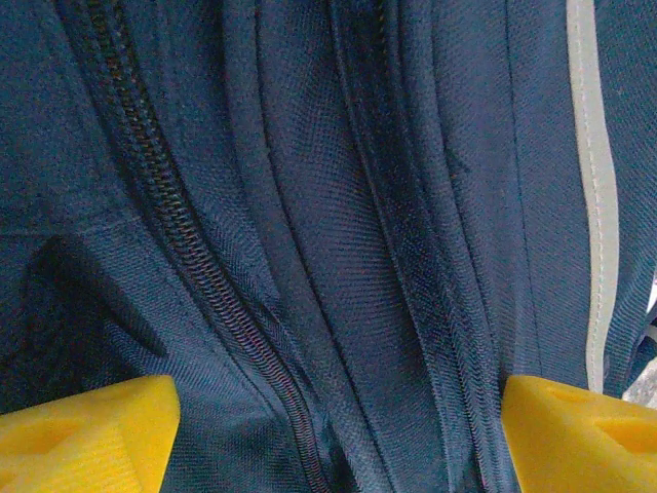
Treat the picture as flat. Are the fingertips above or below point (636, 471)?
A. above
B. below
A

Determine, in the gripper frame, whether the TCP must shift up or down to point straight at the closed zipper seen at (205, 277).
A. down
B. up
B

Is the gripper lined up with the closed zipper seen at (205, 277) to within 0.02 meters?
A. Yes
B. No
B

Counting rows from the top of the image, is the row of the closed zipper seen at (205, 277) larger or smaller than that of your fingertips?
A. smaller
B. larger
A

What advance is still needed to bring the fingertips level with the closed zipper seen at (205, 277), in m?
0.006 meters

